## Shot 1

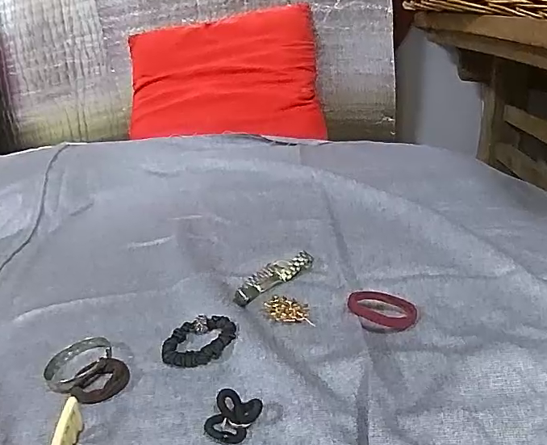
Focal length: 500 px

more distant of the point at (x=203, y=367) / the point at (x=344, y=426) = The point at (x=203, y=367).
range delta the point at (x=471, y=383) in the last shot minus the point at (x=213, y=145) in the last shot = -585 millimetres.
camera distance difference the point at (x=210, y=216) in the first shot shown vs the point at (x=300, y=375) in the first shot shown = 297 millimetres.
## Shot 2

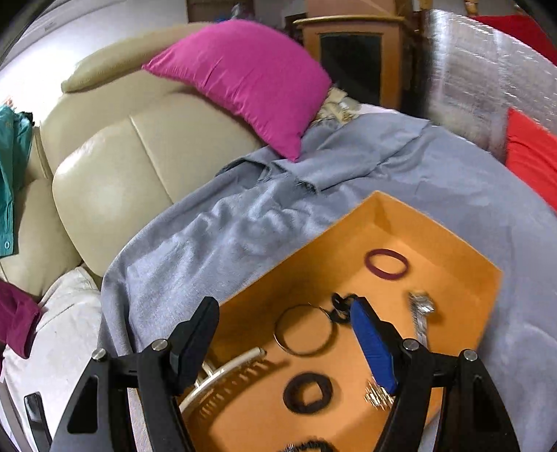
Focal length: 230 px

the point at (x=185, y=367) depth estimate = 66 millimetres.
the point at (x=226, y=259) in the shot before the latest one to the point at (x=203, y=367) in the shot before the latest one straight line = 167 millimetres.
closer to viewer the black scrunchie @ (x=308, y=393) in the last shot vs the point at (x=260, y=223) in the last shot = The black scrunchie @ (x=308, y=393) in the last shot.
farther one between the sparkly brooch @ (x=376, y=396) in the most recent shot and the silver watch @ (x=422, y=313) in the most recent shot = The silver watch.
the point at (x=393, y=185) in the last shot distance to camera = 415 millimetres.
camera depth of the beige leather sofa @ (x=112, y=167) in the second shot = 327 millimetres.
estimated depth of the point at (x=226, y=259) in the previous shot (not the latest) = 504 millimetres.
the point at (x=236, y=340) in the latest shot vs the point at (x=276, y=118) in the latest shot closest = The point at (x=236, y=340) in the latest shot.
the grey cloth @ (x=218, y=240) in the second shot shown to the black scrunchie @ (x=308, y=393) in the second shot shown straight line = 257 millimetres.
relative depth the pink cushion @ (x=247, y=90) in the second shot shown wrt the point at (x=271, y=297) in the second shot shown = 122 millimetres.
